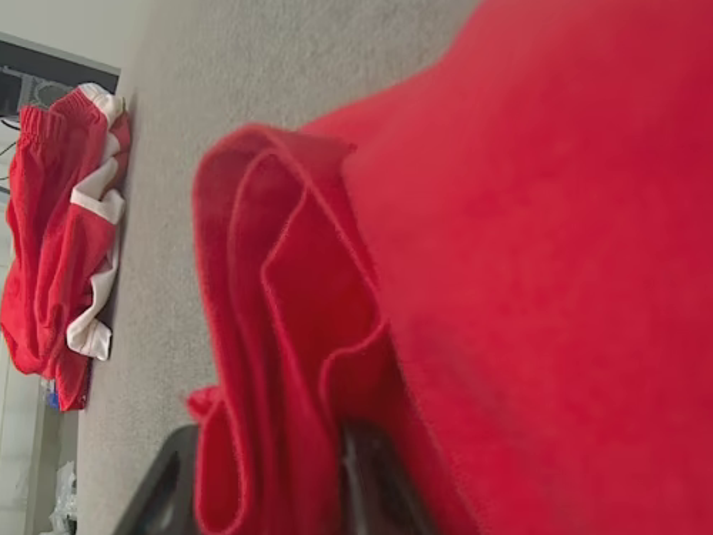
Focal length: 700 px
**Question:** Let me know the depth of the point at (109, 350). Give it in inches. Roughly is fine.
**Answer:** About 15 in.

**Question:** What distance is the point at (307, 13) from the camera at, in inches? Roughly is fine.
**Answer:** About 8 in.

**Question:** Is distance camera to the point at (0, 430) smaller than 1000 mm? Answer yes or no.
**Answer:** No.

